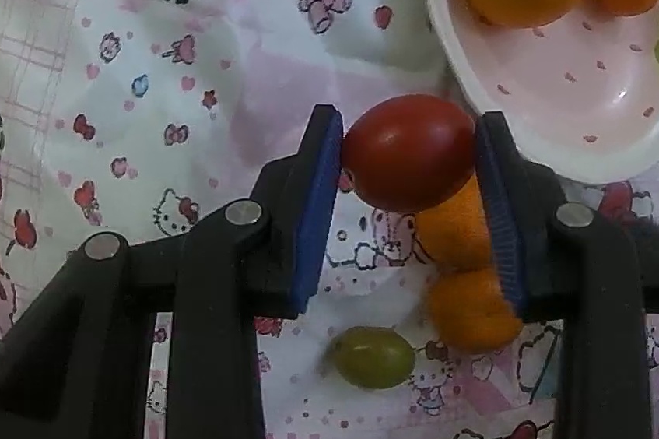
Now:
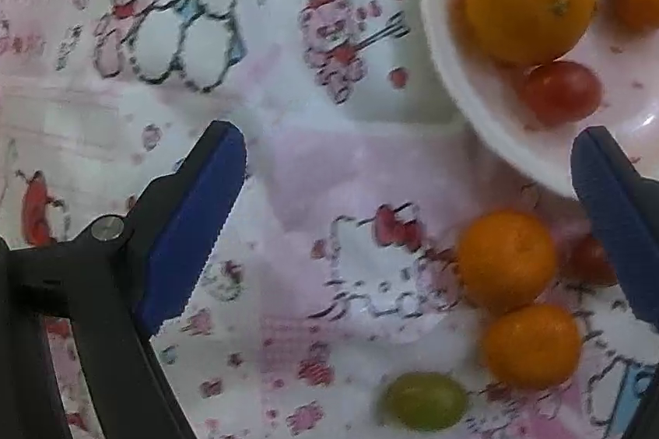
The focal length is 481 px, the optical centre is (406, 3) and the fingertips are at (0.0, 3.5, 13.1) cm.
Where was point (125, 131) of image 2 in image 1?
[80, 38]
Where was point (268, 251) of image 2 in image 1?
[228, 189]
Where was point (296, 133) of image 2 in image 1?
[270, 60]
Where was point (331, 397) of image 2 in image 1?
[278, 348]
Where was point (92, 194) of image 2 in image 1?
[32, 109]
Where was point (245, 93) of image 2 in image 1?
[224, 9]
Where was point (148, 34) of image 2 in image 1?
out of view
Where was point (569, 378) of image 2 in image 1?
[508, 344]
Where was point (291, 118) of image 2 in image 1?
[268, 43]
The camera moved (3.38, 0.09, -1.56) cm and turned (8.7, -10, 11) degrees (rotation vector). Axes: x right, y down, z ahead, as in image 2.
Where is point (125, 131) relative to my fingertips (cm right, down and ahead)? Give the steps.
Same point in image 1: (80, 38)
Lens distortion: large, but it has little effect on this depth
Without the rotation = (80, 38) rotated by (-8.7, 10, -11) degrees = (201, 156)
Parallax in x = 201 - 125 = 76 px
Pixels from centre = 201 - 406 = -205 px
Depth = (focal length * move right - pixels from centre * move ahead) / parallax = (481 * 3.38 - (-205) * (-1.56)) / 76 = (1625.78 - 319.8) / 76 = 1305.98 / 76 = 17.2 cm
Right of the camera ~ -11.8 cm
Down from the camera ~ 5.4 cm
Offset = (right, down, depth) - fingertips = (-11.8, 5.4, 17.2) - (0.0, 3.5, 13.1) = (-11.8, 1.9, 4.1) cm
Between the fingers? no
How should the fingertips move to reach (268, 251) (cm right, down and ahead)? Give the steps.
Same point in image 1: (228, 189)
Lens distortion: large, but it has little effect on this depth
Without the rotation = (228, 189) rotated by (-8.7, 10, -11) degrees = (355, 293)
Parallax in x = 355 - 268 = 87 px
Pixels from centre = 355 - 406 = -51 px
Depth = (focal length * move right - pixels from centre * move ahead) / parallax = (481 * 3.38 - (-51) * (-1.56)) / 87 = (1625.78 - 79.56) / 87 = 1546.22 / 87 = 17.8 cm
Right of the camera ~ -5.8 cm
Down from the camera ~ 10.5 cm
Offset = (right, down, depth) - fingertips = (-5.8, 10.5, 17.8) - (0.0, 3.5, 13.1) = (-5.8, 7.0, 4.7) cm
Between the fingers? no
